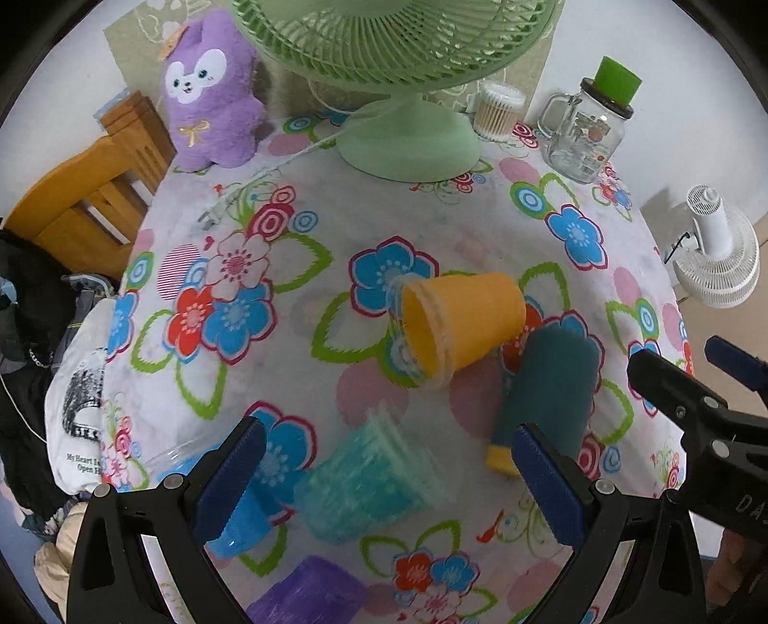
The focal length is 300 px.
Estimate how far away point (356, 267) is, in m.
0.248
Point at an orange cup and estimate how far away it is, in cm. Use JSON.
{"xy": [454, 317], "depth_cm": 16.3}
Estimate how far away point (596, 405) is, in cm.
21.3
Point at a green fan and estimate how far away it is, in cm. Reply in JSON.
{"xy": [414, 128], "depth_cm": 27.8}
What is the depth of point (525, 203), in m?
0.280
